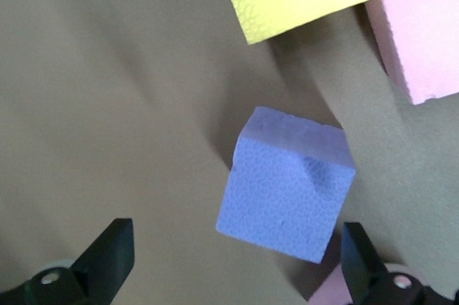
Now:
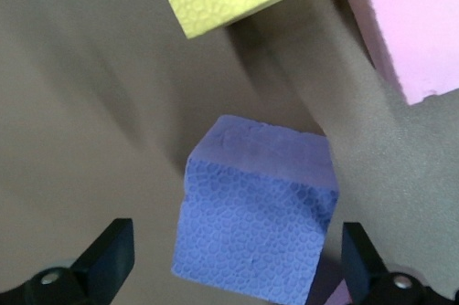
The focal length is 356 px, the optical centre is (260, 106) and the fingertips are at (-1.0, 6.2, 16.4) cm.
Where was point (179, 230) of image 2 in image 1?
[225, 194]
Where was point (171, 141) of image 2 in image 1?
[212, 125]
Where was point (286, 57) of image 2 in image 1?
[314, 62]
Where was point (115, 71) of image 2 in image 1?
[170, 64]
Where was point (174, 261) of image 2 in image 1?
[218, 220]
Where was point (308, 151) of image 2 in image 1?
[329, 139]
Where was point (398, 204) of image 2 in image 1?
[399, 189]
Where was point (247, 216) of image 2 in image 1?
[281, 185]
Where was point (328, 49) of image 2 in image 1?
[349, 57]
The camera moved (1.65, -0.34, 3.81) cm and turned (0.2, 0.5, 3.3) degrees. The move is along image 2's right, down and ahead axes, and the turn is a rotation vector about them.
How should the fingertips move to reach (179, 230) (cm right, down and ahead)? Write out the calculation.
Same point in image 1: (225, 194)
Lens distortion: small
Corrected for the turn = (225, 194) rotated by (-0.2, -0.5, -3.3) degrees = (227, 197)
Shift in x = 227 - 179 = 48 px
Pixels from centre = 227 - 260 = -33 px
Depth = (focal length * move right - pixels from centre * move ahead) / shift = (356 * 1.65 - (-33) * 3.81) / 48 = (587.4 - (-125.73)) / 48 = 713.13 / 48 = 14.9 cm
Right of the camera = (x - centre x) * depth / focal length = (179 - 260) * 14.9 / 356 = -3.4 cm
Down from the camera = (y - centre y) * depth / focal length = (230 - 106) * 14.9 / 356 = 5.2 cm
From the fingertips = (right, down, depth) - fingertips = (-3.4, 5.2, 14.9) - (-1.0, 6.2, 16.4) = (-2.4, -1.0, -1.5) cm
Would closing now pinch that exact spot? maybe
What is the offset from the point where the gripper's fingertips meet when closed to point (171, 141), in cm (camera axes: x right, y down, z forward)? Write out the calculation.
Same point in image 1: (212, 125)
Lens distortion: small
Corrected for the turn = (212, 125) rotated by (-0.2, -0.5, -3.3) degrees = (210, 129)
Shift in x = 210 - 171 = 39 px
Pixels from centre = 210 - 260 = -50 px
Depth = (focal length * move right - pixels from centre * move ahead) / shift = (356 * 1.65 - (-50) * 3.81) / 39 = (587.4 - (-190.5)) / 39 = 777.9 / 39 = 19.9 cm
Right of the camera = (x - centre x) * depth / focal length = (171 - 260) * 19.9 / 356 = -5.0 cm
Down from the camera = (y - centre y) * depth / focal length = (141 - 106) * 19.9 / 356 = 2.0 cm
From the fingertips = (right, down, depth) - fingertips = (-5.0, 2.0, 19.9) - (-1.0, 6.2, 16.4) = (-4.0, -4.2, 3.5) cm
Would closing now pinch that exact spot? no
